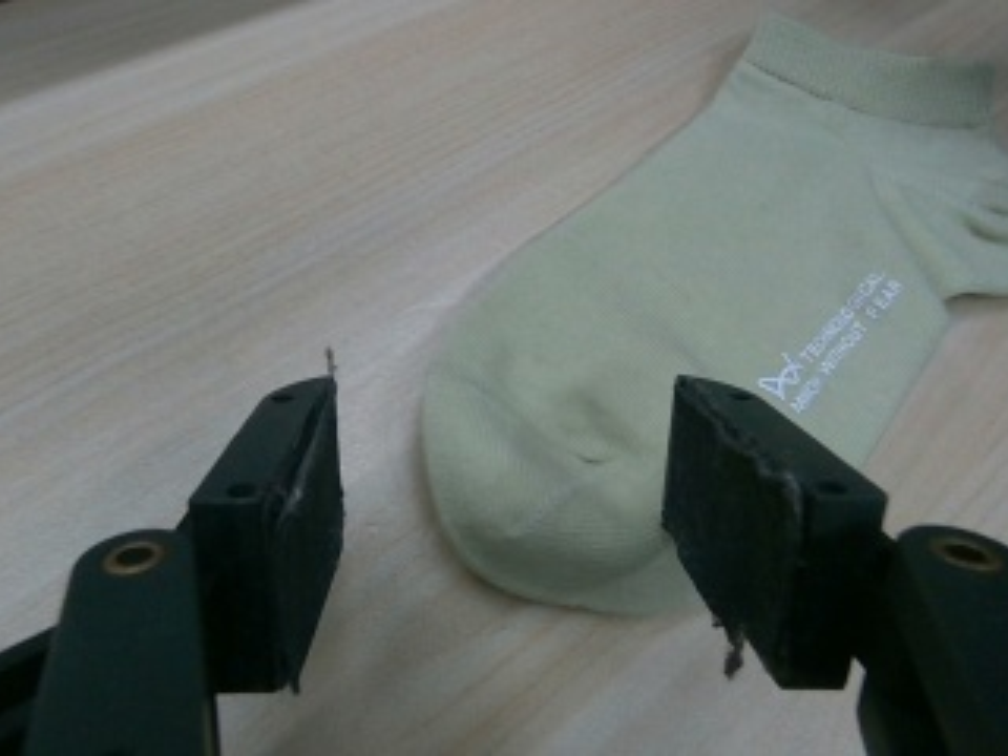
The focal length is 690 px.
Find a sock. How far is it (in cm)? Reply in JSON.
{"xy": [767, 259], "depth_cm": 16.4}
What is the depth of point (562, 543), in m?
0.116
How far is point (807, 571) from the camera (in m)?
0.065
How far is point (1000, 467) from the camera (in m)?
0.147
